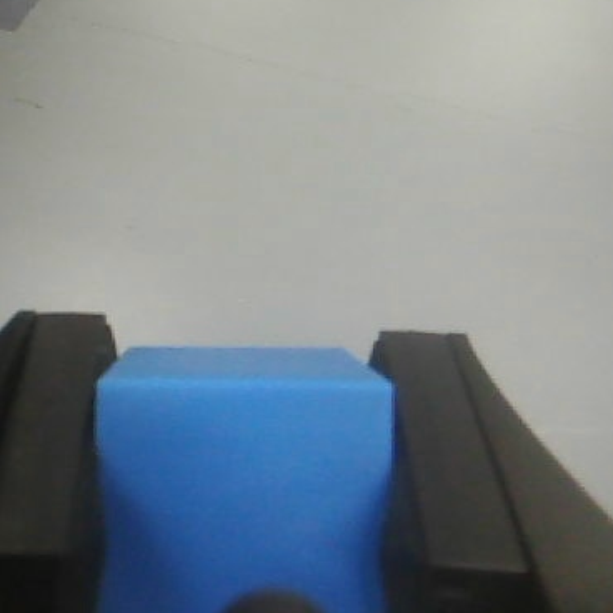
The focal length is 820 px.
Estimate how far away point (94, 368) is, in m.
0.102
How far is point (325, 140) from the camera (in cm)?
143.1
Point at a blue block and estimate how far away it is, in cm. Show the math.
Position in the image: (242, 483)
Opposite edges: (102, 493), (388, 493)
Apparent size = 388 - 102 = 286 px
Physical size ≈ 3.3 cm
Depth = focal length · physical size / apparent size = 820 · 3.3 / 286 = 9.5 cm
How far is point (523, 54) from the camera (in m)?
1.564
